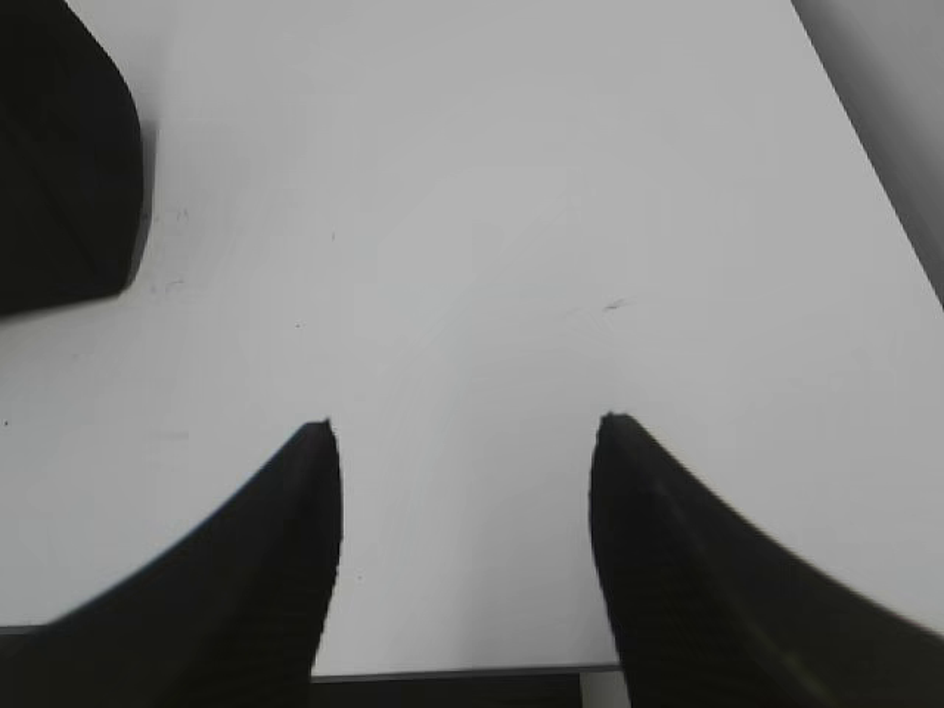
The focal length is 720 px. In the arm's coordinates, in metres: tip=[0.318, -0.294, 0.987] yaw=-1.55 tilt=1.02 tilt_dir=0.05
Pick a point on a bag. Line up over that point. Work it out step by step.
Bag: at (59, 162)
Spot straight below the gripper: (484, 679)
Gap right in the picture ≈ -0.201 m
Gap up in the picture ≈ 0.223 m
Picture right, in the arm's axes = (cos(yaw), sin(yaw)) = (cos(-1.55), sin(-1.55)) = (0.021, -1.000)
Picture up, in the arm's axes = (-sin(yaw), cos(yaw)) = (1.000, 0.021)
Move = gap right · picture right + gap up · picture up = -0.201 · (0.021, -1.000) + 0.223 · (1.000, 0.021) = (0.219, 0.206) m
Goal = tip + move = (0.318, -0.294) + (0.219, 0.206) = (0.537, -0.088) m
Distance to move = √(0.219² + 0.206²) = 0.301 m
Lined up to begin with (within 0.02 m)? 0.301 ≥ 0.02, so no
